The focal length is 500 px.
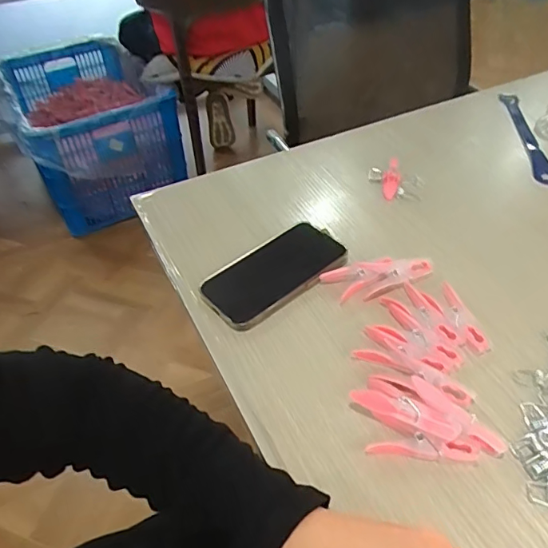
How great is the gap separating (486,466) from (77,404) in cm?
28.4

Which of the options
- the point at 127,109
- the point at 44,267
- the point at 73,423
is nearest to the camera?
the point at 73,423

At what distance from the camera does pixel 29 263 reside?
1431mm

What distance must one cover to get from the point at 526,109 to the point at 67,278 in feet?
4.026

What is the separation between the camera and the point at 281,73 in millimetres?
907

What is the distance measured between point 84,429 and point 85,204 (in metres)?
1.294

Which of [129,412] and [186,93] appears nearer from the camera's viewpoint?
[129,412]

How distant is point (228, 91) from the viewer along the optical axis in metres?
1.540

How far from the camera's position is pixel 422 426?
354 millimetres

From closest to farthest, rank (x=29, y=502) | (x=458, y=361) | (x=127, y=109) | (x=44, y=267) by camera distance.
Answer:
(x=458, y=361)
(x=29, y=502)
(x=127, y=109)
(x=44, y=267)

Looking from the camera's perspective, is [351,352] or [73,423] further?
[351,352]

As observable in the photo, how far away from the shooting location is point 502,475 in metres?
0.345

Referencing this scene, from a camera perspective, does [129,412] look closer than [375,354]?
Yes

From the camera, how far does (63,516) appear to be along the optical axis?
112.0cm

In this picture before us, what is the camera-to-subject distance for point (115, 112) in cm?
129.2

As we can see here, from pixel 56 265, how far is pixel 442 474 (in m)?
1.344

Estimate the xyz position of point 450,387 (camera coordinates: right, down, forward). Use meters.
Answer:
(0.136, 0.087, 0.383)

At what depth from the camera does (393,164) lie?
1.892 feet

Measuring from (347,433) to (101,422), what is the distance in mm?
176

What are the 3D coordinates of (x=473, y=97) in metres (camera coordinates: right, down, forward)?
(0.271, -0.239, 0.674)

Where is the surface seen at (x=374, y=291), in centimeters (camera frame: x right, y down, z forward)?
(9.3, 1.6, 46.0)

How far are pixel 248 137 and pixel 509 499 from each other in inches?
65.29

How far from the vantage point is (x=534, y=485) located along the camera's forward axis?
1.114 ft
